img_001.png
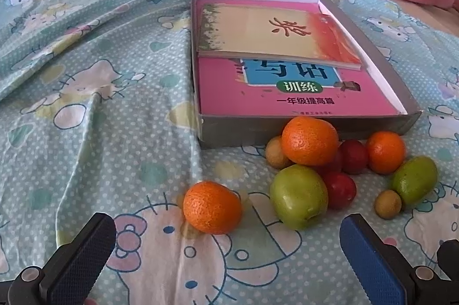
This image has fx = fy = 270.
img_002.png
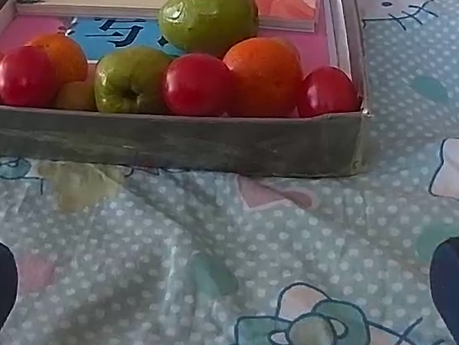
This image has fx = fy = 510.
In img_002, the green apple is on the left.
